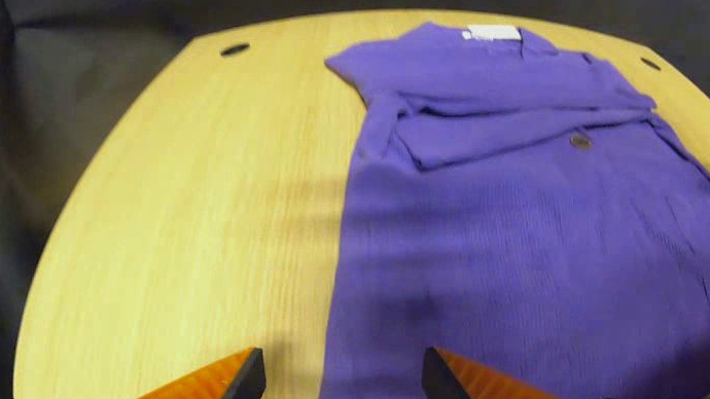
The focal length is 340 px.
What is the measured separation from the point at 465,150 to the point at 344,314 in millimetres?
180

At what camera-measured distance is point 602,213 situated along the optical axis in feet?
0.69

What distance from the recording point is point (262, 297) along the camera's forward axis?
0.20m

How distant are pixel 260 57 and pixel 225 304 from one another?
0.48m

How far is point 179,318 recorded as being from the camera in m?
0.20

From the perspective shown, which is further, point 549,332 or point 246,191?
point 246,191

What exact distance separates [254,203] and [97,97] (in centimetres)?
75.8

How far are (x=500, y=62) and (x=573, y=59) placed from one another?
0.16 metres

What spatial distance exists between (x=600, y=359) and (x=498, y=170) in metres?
0.18

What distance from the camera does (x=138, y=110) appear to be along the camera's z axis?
44.7cm

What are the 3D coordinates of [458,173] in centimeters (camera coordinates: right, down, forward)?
(8.3, -2.5, 25.6)

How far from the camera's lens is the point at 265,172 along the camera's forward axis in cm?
29.3

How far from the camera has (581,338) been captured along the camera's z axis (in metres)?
0.15

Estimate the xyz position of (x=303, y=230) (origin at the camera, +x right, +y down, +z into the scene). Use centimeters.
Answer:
(-3.8, 2.6, 24.0)

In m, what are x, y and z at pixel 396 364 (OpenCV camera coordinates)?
(0.025, 0.105, 0.163)

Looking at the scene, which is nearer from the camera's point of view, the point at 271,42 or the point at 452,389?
the point at 452,389

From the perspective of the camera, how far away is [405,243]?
8.56 inches

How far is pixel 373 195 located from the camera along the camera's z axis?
24.8 centimetres

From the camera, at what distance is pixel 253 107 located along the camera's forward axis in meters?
0.39

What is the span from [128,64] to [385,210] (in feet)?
2.77

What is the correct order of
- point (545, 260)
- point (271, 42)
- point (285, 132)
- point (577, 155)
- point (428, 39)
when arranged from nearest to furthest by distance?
point (545, 260), point (577, 155), point (285, 132), point (428, 39), point (271, 42)

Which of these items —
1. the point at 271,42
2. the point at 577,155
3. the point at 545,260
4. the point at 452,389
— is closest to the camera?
the point at 452,389
